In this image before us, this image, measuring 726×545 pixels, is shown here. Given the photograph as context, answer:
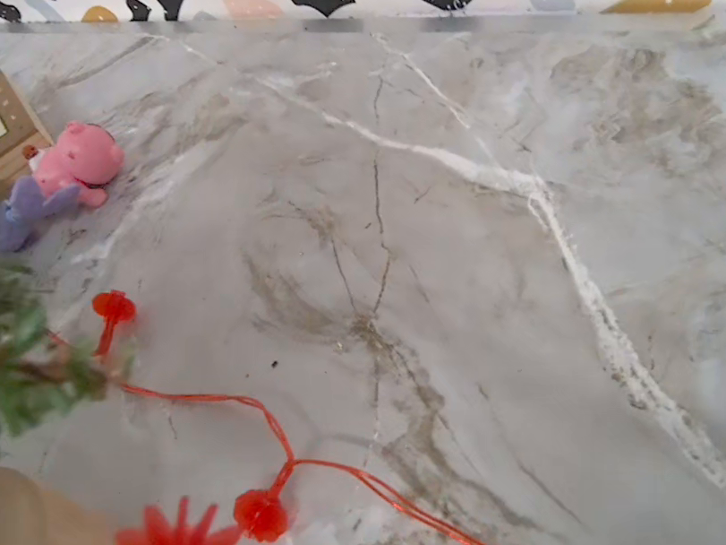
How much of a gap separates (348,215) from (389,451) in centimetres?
12.2

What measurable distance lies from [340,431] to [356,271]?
0.075m

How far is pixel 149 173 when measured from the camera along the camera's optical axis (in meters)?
0.387

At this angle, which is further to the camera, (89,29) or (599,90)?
(89,29)

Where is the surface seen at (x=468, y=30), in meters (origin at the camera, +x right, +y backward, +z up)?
(0.066, -0.373, 0.138)

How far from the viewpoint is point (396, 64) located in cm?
37.2

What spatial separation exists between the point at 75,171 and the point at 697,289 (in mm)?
341

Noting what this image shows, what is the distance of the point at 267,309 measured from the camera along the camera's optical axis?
0.285 metres

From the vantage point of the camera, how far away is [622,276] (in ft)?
0.772

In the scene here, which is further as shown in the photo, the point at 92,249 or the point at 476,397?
the point at 92,249

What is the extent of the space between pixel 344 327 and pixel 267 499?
3.03 inches

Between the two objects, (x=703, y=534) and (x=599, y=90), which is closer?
(x=703, y=534)

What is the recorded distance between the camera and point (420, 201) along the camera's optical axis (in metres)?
0.296

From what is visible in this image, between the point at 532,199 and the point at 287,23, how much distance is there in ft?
0.896

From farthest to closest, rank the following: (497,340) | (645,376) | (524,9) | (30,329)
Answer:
(524,9)
(497,340)
(645,376)
(30,329)

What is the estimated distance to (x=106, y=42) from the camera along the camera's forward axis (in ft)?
1.710

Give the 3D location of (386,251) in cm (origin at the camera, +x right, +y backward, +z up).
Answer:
(1.2, -28.3, 0.9)

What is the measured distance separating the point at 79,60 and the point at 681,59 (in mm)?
456

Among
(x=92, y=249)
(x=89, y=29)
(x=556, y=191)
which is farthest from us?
(x=89, y=29)

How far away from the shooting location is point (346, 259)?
28.8 cm

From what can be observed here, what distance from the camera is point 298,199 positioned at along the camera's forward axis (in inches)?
12.83

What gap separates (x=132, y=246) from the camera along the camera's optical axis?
0.347 meters

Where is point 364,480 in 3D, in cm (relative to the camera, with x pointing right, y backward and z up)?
(0.1, -22.0, -7.2)
